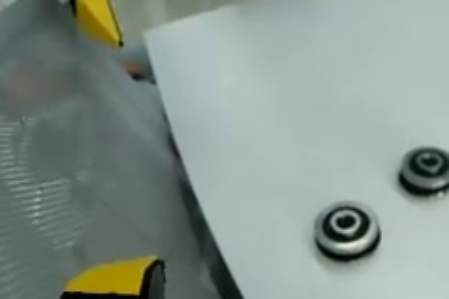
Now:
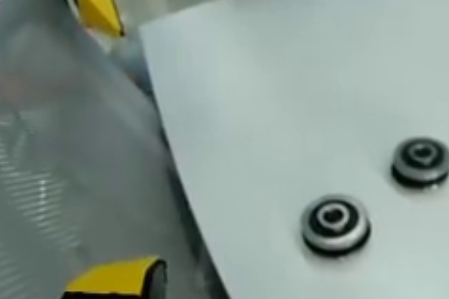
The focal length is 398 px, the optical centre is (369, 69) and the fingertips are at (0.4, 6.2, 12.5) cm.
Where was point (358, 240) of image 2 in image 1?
[369, 245]
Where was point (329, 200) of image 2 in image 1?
[341, 206]
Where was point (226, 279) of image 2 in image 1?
[241, 285]
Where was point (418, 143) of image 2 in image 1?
[424, 153]
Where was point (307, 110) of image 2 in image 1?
[313, 119]
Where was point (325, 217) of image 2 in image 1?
[338, 222]
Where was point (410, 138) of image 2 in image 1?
[417, 147]
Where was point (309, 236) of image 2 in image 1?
[321, 240]
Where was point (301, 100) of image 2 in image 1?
[307, 110]
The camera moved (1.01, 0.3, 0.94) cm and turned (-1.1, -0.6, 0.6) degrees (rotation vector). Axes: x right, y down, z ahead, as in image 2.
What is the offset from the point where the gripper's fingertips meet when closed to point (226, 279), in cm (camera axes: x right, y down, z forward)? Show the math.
Same point in image 1: (241, 285)
Lens distortion: too large to triangulate
Estimated depth ~ 21.0 cm
Right of the camera ~ -8.8 cm
Down from the camera ~ 13.0 cm
Offset = (right, down, depth) - fingertips = (-8.8, 13.0, 21.0) - (0.4, 6.2, 12.5) = (-9.2, 6.8, 8.5) cm
Would the fingertips close on that exact spot? no
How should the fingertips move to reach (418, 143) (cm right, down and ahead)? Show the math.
Same point in image 1: (424, 153)
Lens distortion: too large to triangulate
Estimated depth ~ 28.6 cm
Right of the camera ~ 3.6 cm
Down from the camera ~ 5.5 cm
Offset = (right, down, depth) - fingertips = (3.6, 5.5, 28.6) - (0.4, 6.2, 12.5) = (3.2, -0.7, 16.1) cm
Would the fingertips close on that exact spot? no
